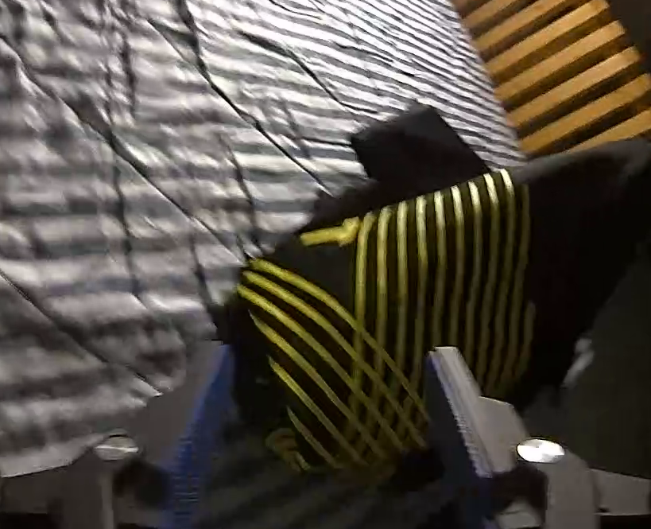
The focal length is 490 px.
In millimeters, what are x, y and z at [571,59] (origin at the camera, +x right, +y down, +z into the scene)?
(450, -363, 752)

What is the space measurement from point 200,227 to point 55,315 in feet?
0.346

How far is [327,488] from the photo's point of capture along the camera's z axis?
0.925 ft

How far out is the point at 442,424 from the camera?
0.101 meters

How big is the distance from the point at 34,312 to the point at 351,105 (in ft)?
1.096

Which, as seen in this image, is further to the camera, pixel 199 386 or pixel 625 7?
pixel 625 7

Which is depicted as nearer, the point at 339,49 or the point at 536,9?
the point at 339,49

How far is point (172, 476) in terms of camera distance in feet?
0.240

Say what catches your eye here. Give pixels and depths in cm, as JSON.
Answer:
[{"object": "striped quilt", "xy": [9, 81], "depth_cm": 21.7}]

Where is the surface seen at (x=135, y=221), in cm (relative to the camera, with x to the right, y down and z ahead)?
(-10.4, -2.2, 25.5)

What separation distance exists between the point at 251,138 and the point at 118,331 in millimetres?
172

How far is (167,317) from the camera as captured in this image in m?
0.251

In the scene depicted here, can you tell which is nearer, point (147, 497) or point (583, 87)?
point (147, 497)

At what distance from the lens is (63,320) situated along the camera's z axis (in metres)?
0.210

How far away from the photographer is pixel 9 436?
0.571 feet

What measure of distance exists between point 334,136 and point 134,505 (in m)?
0.369

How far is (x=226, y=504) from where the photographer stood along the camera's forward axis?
235 mm

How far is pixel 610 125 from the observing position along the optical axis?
2.437ft
